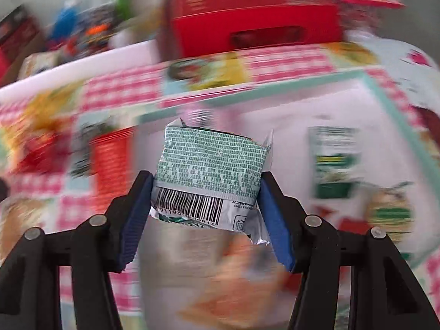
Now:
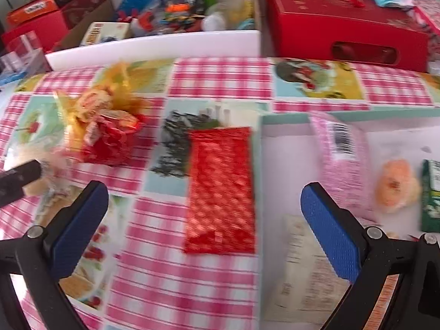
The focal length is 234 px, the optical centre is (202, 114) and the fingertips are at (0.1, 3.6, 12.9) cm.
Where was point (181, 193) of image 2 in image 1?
[92, 187]
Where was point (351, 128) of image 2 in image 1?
[218, 112]
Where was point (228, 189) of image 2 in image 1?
[123, 178]
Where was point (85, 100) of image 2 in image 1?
[17, 127]
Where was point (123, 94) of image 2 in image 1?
[45, 116]
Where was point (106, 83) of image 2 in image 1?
[32, 110]
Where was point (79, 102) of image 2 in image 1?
[13, 129]
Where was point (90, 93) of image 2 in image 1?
[20, 120]
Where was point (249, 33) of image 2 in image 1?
[142, 44]
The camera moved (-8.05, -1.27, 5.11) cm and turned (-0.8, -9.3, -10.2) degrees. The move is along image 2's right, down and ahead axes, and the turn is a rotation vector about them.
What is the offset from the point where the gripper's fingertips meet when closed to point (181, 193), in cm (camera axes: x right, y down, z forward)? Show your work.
In image 1: (92, 187)
Lens distortion: too large to triangulate
Depth ≈ 20.5 cm
Right of the camera ≈ -1.9 cm
Down from the camera ≈ 7.2 cm
Offset = (right, down, depth) - fingertips = (-1.9, 7.2, 20.5) - (0.1, 3.6, 12.9) = (-2.0, 3.6, 7.6) cm
Between the fingers? no
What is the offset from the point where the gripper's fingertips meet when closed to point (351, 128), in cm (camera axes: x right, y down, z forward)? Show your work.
In image 1: (218, 112)
Lens distortion: too large to triangulate
Depth ≈ 17.6 cm
Right of the camera ≈ 13.2 cm
Down from the camera ≈ 1.2 cm
Offset = (right, down, depth) - fingertips = (13.2, 1.2, 17.6) - (0.1, 3.6, 12.9) = (13.1, -2.4, 4.7) cm
Between the fingers? no
